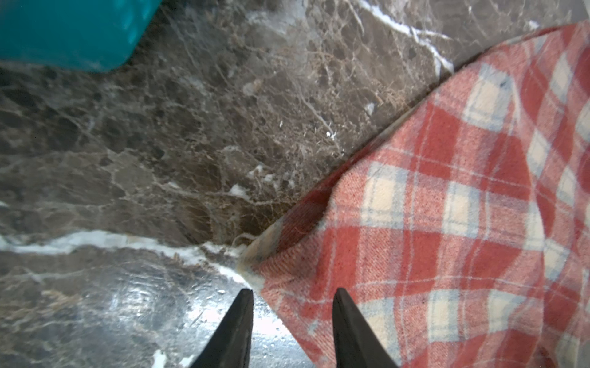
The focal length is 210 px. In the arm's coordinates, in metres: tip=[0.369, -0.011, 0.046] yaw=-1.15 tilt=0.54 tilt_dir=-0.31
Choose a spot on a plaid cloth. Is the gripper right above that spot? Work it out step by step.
Plaid cloth: pixel (447, 224)
Going straight down, the gripper lands at: (268, 266)
Gap right in the image: about 0.153 m
Gap up in the image: about 0.012 m
Image right, in the arm's axes = (cos(yaw), sin(yaw)) = (cos(-1.15), sin(-1.15)) = (0.408, -0.913)
Image up, in the arm's axes = (-sin(yaw), cos(yaw)) = (0.913, 0.408)
Move = gap right * image right + gap up * image up = 0.153 * (0.408, -0.913) + 0.012 * (0.913, 0.408) = (0.073, -0.135) m
Target = tip + move = (0.369, -0.011) + (0.073, -0.135) = (0.442, -0.146) m
Length of the move = sqrt(0.073^2 + (-0.135)^2) = 0.153 m
Lined up (within 0.02 m)? 0.153 >= 0.02, so no
